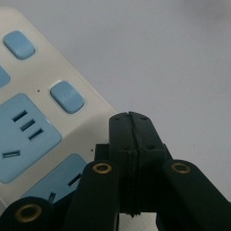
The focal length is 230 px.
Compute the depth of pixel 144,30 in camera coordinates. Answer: 19.2 centimeters.
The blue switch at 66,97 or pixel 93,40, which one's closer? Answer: The blue switch at 66,97.
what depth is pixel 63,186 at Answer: 10.3 centimeters.
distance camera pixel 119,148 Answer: 8.0 centimeters.
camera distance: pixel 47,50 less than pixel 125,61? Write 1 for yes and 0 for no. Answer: 1
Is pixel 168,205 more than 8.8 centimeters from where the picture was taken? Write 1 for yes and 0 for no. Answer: 0
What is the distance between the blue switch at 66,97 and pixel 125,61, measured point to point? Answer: 7.4 centimeters.
